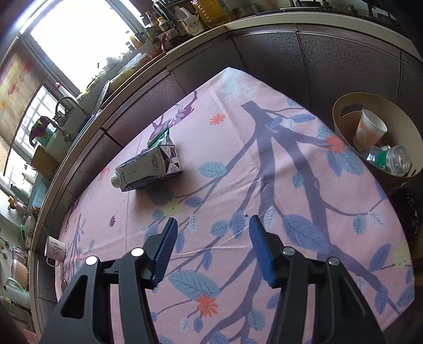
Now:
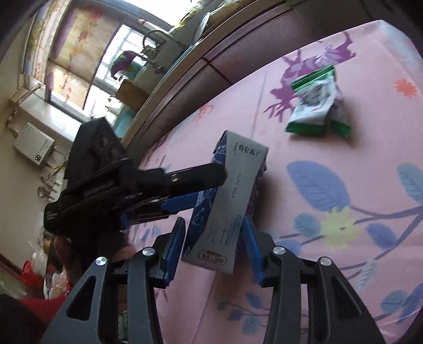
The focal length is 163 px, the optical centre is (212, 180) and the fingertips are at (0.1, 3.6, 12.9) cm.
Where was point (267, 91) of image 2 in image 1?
[140, 151]
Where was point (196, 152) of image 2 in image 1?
[102, 207]
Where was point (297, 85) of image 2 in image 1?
[151, 145]
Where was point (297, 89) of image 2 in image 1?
[151, 147]
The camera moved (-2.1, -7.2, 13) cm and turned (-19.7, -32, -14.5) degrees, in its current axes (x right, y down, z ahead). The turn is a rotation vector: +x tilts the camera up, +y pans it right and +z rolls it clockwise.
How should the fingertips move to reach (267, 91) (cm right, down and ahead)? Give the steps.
Same point in image 1: (140, 151)
Lens distortion: too large to triangulate
Estimated depth ≈ 22.7 cm
Right of the camera ≈ 9.1 cm
Down from the camera ≈ -14.7 cm
From the fingertips = (right, down, depth) − fingertips = (9.1, -14.7, 22.7) − (0.1, 3.6, 12.9) = (9.0, -18.3, 9.8) cm
Between the fingers? no
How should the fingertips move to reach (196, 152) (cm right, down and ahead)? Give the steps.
Same point in image 1: (102, 207)
Lens distortion: too large to triangulate
Estimated depth ≈ 32.1 cm
Right of the camera ≈ -3.3 cm
Down from the camera ≈ -5.6 cm
From the fingertips = (right, down, depth) − fingertips = (-3.3, -5.6, 32.1) − (0.1, 3.6, 12.9) = (-3.4, -9.2, 19.2) cm
Between the fingers? no
